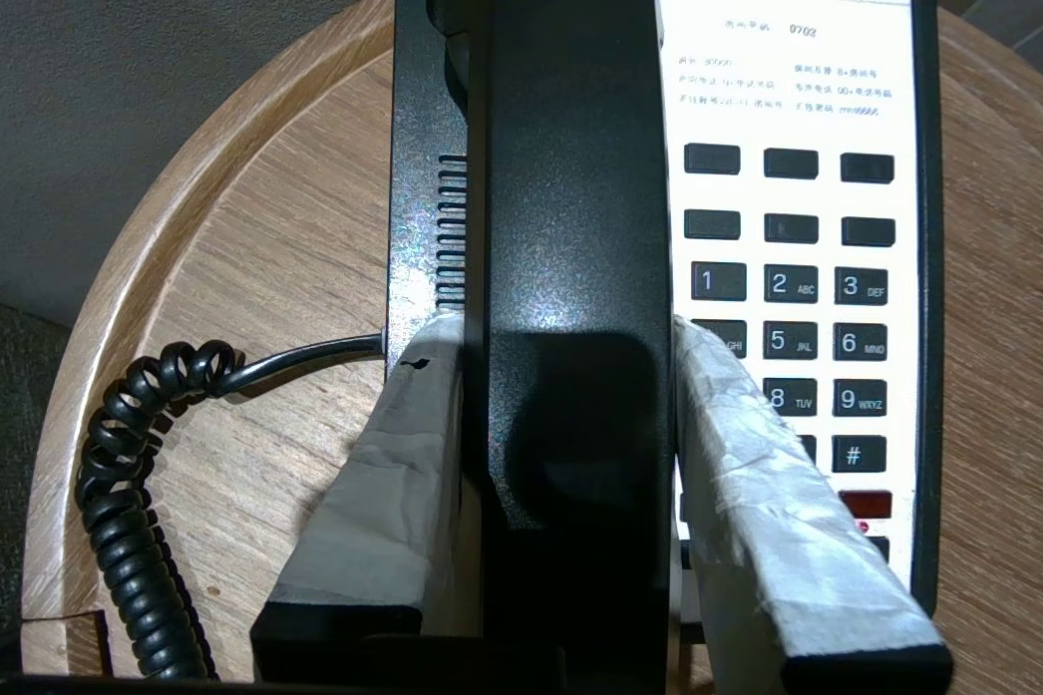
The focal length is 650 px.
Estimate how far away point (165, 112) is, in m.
0.39
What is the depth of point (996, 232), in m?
0.23
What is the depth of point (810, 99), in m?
0.17
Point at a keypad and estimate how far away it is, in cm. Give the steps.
Pixel: (789, 277)
Edge pixels: (765, 283), (817, 283)
Span in the image = 817 - 765 = 52 px
Actual span ~ 1.4 cm
Depth = focal length * actual span / span in the image = 650 * 1.4 / 52 = 17.5 cm
